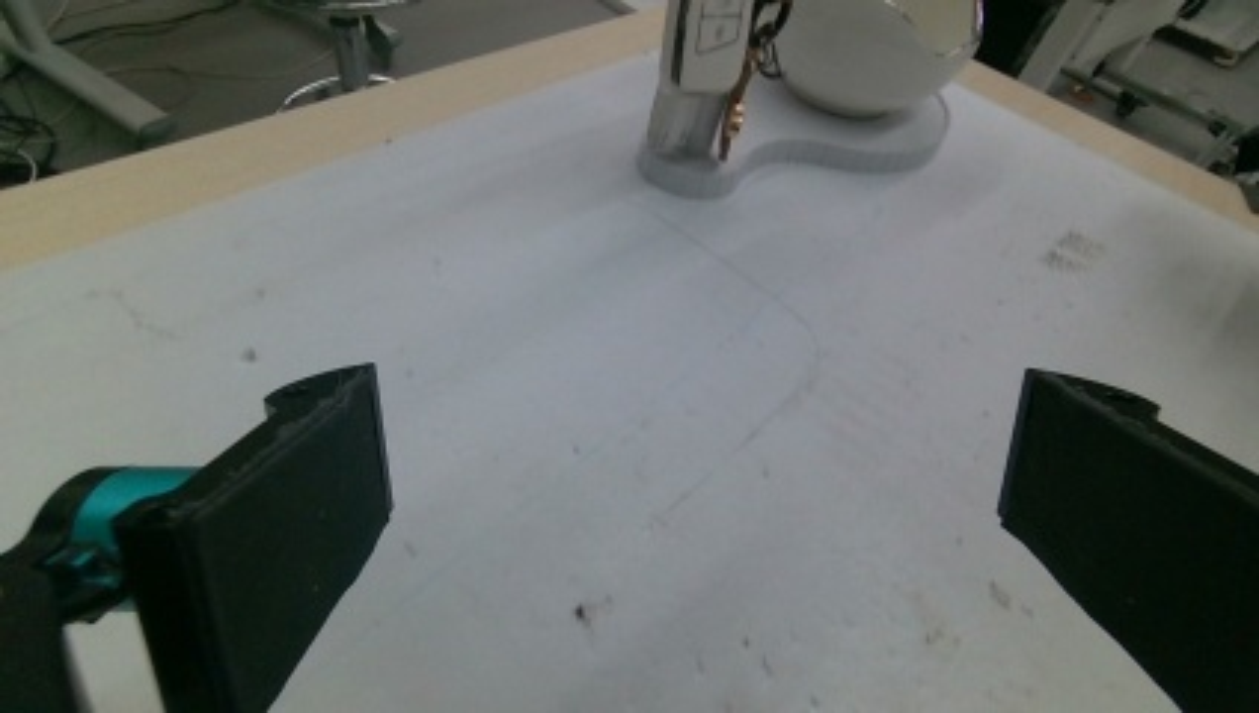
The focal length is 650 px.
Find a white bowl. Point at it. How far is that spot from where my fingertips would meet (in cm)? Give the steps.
Where the fingertips would meet: pixel (684, 399), depth ≈ 11.4 cm
White bowl: pixel (871, 51), depth ≈ 34.9 cm
Forward = object depth - fingertip depth = 34.9 - 11.4 = 23.5 cm
Right of the fingertips ≈ 12.2 cm
Down from the fingertips ≈ -17.3 cm
Straight-line distance = √(forward² + right² + down²) = √(23.5² + 12.2² + (-17.3)²) = 31.6 cm
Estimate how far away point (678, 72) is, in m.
0.272
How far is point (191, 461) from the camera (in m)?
0.210
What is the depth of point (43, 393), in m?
0.218
